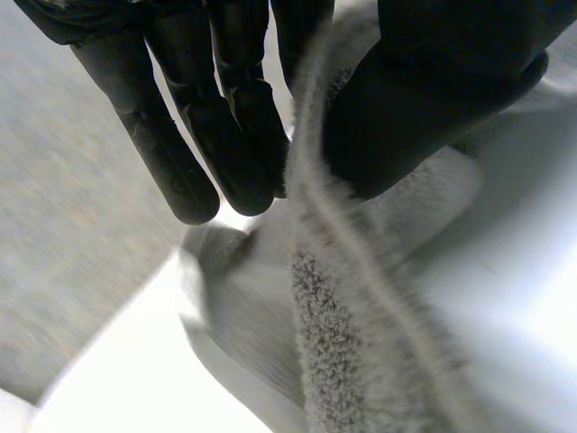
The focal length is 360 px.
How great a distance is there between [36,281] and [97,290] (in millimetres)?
85

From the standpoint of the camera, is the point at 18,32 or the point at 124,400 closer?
the point at 124,400

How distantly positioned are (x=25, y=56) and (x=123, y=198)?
9.30 inches

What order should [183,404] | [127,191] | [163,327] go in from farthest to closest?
1. [127,191]
2. [163,327]
3. [183,404]

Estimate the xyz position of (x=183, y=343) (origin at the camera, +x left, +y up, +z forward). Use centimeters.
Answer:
(12.5, -14.6, 41.6)

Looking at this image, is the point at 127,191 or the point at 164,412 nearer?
the point at 164,412

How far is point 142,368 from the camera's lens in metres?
0.42

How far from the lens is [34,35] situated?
502 millimetres

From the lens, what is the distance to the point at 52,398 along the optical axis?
50.5cm

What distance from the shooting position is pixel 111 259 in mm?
573

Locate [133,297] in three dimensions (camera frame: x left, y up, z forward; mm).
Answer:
(260, -130, 590)

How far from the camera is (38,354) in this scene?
540mm

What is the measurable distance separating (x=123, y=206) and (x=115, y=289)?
138 mm

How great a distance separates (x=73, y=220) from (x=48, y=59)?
0.24 meters

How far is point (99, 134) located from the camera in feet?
1.80

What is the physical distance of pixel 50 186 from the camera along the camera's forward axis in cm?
52.7

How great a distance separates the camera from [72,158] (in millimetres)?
536

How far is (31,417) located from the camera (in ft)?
1.64

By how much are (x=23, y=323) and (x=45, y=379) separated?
0.316ft

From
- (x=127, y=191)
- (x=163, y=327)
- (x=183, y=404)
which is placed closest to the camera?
(x=183, y=404)

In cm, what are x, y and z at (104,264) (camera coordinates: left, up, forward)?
(29.9, -7.3, 56.9)

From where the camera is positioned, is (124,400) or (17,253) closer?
(124,400)

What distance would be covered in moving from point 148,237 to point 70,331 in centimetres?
18.7
